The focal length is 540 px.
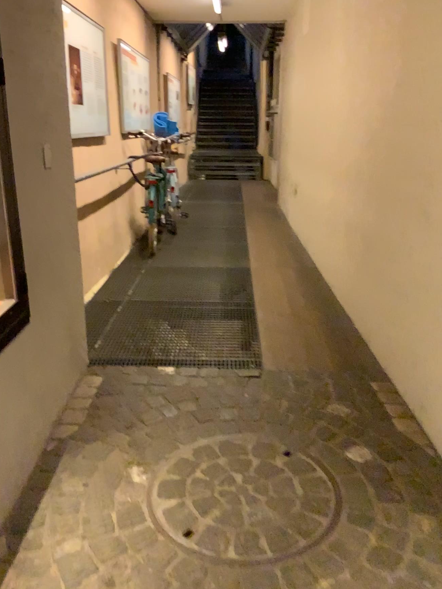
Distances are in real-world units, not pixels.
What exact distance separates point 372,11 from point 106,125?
7.71ft

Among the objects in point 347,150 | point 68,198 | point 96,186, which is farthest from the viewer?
point 96,186

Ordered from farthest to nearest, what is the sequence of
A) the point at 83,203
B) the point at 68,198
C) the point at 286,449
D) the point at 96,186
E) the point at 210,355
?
the point at 96,186 → the point at 83,203 → the point at 210,355 → the point at 68,198 → the point at 286,449

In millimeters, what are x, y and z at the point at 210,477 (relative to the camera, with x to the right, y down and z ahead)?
(-38, 658, 1947)

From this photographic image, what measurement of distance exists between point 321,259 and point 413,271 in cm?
226

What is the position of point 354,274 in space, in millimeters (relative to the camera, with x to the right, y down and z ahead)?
(869, -129, 3491)

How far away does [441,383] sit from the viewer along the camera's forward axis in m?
2.10

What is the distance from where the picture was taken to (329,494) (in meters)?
1.86

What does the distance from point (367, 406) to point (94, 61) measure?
319 cm

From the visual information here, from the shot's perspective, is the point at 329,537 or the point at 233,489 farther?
the point at 233,489

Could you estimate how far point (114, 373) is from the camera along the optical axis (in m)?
2.73

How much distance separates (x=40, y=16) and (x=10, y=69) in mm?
267

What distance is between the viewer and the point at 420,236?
2315 mm

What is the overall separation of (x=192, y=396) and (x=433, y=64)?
1767 mm

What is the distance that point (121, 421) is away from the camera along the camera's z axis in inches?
90.7

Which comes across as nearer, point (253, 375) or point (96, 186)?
point (253, 375)

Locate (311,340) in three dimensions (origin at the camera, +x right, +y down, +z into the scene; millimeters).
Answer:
(538, 272, 3189)

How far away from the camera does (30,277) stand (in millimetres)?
1911

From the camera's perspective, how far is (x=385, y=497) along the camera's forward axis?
1.85 metres

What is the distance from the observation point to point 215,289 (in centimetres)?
414

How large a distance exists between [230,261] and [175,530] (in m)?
3.43

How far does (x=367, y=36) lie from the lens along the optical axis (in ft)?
10.6

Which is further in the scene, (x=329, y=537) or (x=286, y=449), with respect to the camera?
(x=286, y=449)
